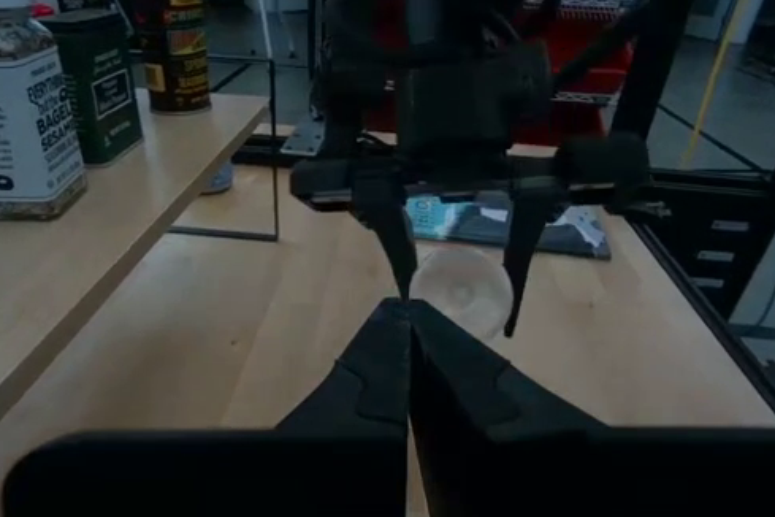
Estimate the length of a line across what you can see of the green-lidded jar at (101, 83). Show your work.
Physical span ≈ 8.3 cm
Edges: (79, 12), (123, 153)
Span in pixels = √((123 − 79)² + (153 − 12)²) = 148 px
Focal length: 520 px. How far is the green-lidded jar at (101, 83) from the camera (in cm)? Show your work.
Depth = focal length × physical span ÷ span in pixels = 520 × 8.3 ÷ 148 = 29.2 cm
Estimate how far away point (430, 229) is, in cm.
55.5
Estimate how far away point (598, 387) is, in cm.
37.0
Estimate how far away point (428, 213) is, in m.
0.587
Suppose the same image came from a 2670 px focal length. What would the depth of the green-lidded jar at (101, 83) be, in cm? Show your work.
Depth = focal length × physical span ÷ span in pixels = 2670 × 8.3 ÷ 148 = 149.7 cm
